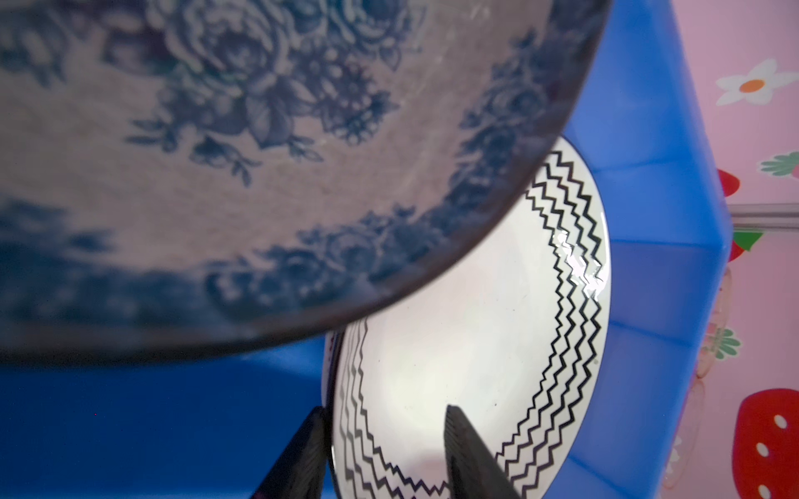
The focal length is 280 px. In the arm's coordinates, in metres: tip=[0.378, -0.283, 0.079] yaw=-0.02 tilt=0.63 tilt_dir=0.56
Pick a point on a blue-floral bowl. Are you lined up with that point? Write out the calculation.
Blue-floral bowl: at (262, 160)
Spot straight below the gripper: (355, 390)
Gap right in the picture ~ -0.035 m
Gap up in the picture ~ 0.075 m
Picture right, in the arm's axes = (cos(yaw), sin(yaw)) = (cos(-0.02), sin(-0.02)) = (1.000, -0.020)
Picture up, in the arm's axes = (-sin(yaw), cos(yaw)) = (0.020, 1.000)
Move = gap right * picture right + gap up * picture up = -0.035 * (1.000, -0.020) + 0.075 * (0.020, 1.000) = (-0.034, 0.076) m
New position = tip + move = (0.378, -0.283) + (-0.034, 0.076) = (0.344, -0.207) m
Length of the move = sqrt((-0.034)**2 + 0.076**2) = 0.083 m
Lined up (within 0.02 m)? 0.083 >= 0.02, so no
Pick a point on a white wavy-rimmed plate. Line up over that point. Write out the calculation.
White wavy-rimmed plate: at (492, 344)
Spot straight below the gripper: (355, 390)
Gap right in the picture ~ 0.104 m
Gap up in the picture ~ -0.010 m, ignoring height (the point only appears above the landing spot because of the viewpoint)
Picture right, in the arm's axes = (cos(yaw), sin(yaw)) = (cos(-0.02), sin(-0.02)) = (1.000, -0.020)
Picture up, in the arm's axes = (-sin(yaw), cos(yaw)) = (0.020, 1.000)
Move = gap right * picture right + gap up * picture up = 0.104 * (1.000, -0.020) + (-0.010) * (0.020, 1.000) = (0.104, -0.012) m
New position = tip + move = (0.378, -0.283) + (0.104, -0.012) = (0.482, -0.295) m
Length of the move = sqrt(0.104**2 + (-0.012)**2) = 0.105 m
Lined up already (within 0.02 m)? 0.105 >= 0.02, so no
